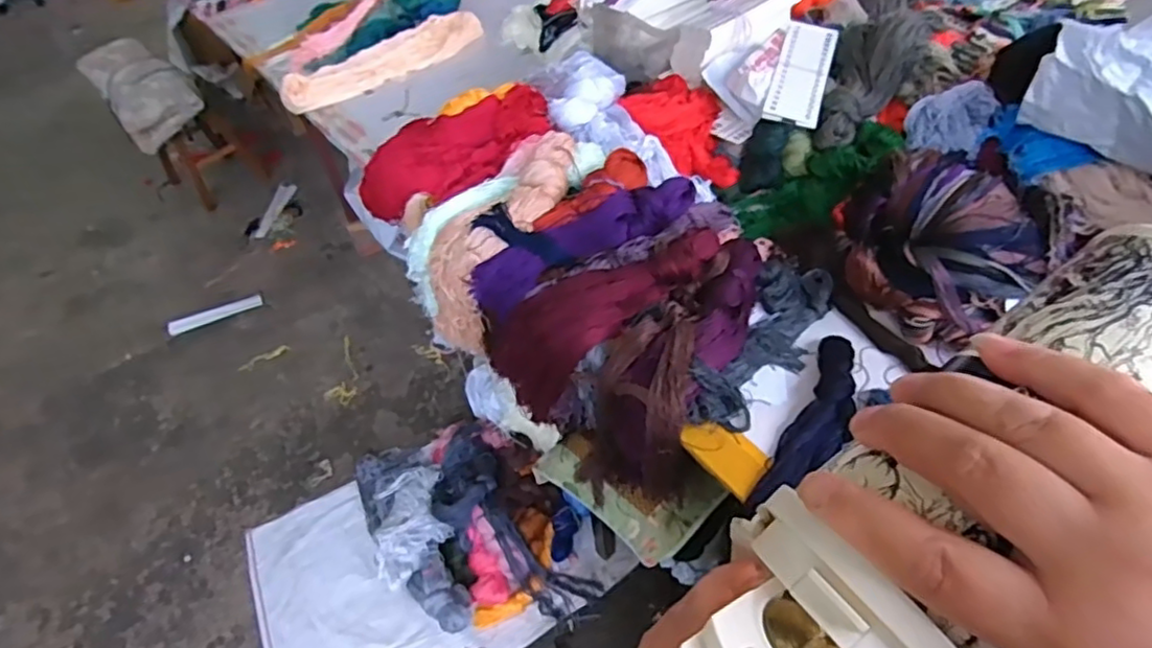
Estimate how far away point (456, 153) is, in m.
1.14
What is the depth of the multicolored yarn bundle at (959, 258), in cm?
87.3
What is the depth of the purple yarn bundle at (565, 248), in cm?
98.4
